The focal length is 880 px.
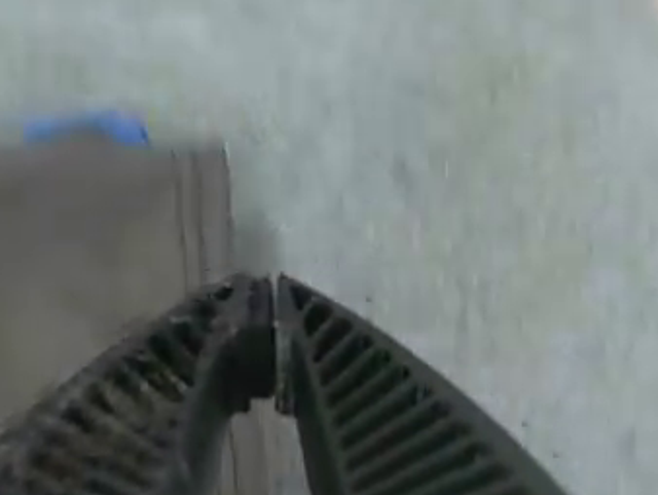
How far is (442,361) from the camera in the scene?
0.358 m

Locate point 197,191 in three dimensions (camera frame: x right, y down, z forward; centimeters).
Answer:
(-4.8, -2.0, 32.0)

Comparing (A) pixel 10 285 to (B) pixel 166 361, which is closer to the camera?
(B) pixel 166 361

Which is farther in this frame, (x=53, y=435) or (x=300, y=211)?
(x=300, y=211)

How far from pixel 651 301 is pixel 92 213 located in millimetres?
247

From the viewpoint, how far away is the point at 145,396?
0.343ft

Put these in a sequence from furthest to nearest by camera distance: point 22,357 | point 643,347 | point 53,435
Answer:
point 643,347, point 22,357, point 53,435

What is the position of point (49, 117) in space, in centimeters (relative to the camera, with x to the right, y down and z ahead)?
(-10.3, -4.8, 32.2)

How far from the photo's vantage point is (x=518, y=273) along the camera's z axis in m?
0.379

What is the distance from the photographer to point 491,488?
0.299ft

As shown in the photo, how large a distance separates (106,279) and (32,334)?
0.029m

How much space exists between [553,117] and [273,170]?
0.139m

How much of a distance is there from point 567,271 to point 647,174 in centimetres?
6.9

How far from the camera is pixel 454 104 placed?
385mm

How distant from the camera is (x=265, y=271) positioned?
0.340 m

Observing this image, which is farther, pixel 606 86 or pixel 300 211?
pixel 606 86

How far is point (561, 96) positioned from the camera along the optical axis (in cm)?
40.6

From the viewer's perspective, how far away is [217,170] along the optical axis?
12.87 inches

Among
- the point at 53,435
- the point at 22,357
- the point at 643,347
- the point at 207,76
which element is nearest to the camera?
the point at 53,435

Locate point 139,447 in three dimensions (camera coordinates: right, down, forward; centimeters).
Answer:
(-2.0, 2.1, 9.6)

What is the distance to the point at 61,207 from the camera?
0.979 ft

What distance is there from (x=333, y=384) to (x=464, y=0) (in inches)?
12.68

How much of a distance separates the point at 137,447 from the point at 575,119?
34.7 cm
